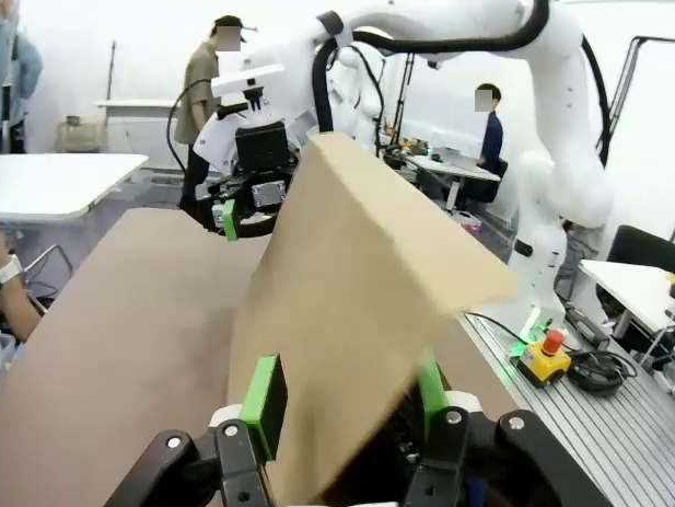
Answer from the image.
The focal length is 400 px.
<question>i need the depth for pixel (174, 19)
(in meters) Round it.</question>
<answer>3.05 meters</answer>
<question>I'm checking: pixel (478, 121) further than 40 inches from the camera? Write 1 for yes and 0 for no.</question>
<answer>1</answer>
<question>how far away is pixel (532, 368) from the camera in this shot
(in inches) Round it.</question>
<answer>26 inches</answer>
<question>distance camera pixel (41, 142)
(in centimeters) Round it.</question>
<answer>328 centimeters</answer>
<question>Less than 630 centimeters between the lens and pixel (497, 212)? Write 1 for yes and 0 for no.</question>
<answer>1</answer>
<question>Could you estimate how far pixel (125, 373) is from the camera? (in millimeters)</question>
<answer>365 millimeters</answer>
